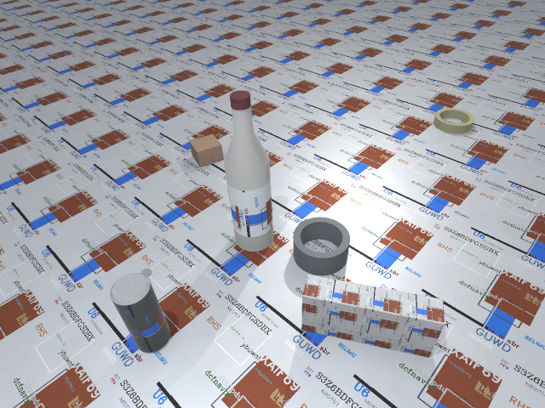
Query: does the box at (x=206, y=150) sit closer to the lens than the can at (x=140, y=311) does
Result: No.
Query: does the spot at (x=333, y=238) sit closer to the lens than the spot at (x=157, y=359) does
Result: No.
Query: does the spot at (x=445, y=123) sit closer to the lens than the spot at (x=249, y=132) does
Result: No.
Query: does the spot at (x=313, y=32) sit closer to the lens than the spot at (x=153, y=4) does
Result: Yes.
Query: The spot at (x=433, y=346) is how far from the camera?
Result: ~21.1 in.
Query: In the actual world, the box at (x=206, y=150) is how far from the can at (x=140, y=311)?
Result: ~19.4 in.
